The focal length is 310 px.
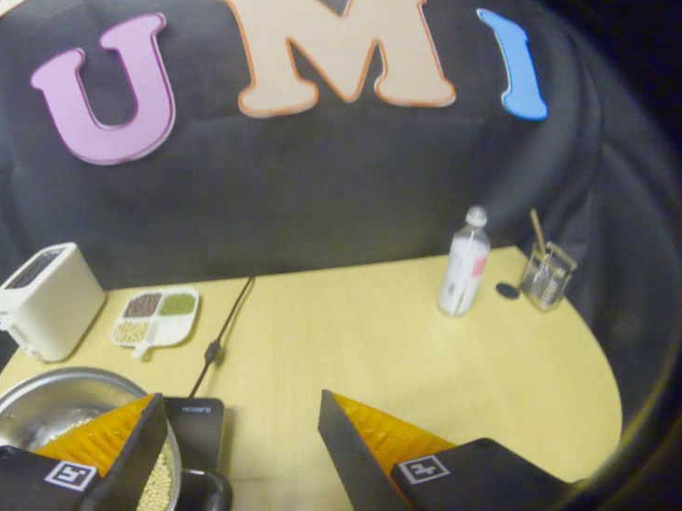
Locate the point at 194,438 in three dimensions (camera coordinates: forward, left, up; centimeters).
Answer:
(23.3, 13.6, -22.0)

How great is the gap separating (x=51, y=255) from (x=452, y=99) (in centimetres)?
80.2

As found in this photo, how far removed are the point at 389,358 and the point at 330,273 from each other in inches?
9.44

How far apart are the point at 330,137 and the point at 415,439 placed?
436 millimetres

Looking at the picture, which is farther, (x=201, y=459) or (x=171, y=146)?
(x=171, y=146)

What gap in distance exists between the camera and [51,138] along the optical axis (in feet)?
1.019

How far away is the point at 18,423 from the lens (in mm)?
129

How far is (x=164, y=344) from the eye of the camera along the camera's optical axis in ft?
1.289

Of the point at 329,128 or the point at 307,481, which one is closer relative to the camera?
the point at 307,481

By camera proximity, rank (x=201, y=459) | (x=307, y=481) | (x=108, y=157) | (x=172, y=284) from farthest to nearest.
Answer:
(x=172, y=284), (x=108, y=157), (x=307, y=481), (x=201, y=459)

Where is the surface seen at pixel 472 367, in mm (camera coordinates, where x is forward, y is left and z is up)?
(395, -212, -176)

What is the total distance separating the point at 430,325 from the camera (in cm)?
47.4

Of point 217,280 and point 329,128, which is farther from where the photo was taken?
point 217,280

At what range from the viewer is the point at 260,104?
14.81 inches

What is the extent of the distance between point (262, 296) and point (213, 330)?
0.397 feet

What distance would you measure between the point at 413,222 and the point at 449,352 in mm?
265

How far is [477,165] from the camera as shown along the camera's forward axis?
49.5 centimetres

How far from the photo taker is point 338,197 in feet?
1.626

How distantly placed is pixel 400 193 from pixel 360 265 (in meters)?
0.185

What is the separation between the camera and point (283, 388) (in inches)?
14.18

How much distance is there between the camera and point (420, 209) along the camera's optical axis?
21.07 inches

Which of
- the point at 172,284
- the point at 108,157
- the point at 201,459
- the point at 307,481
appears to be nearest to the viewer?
the point at 201,459

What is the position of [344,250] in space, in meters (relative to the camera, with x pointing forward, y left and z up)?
(0.568, -0.007, 0.011)
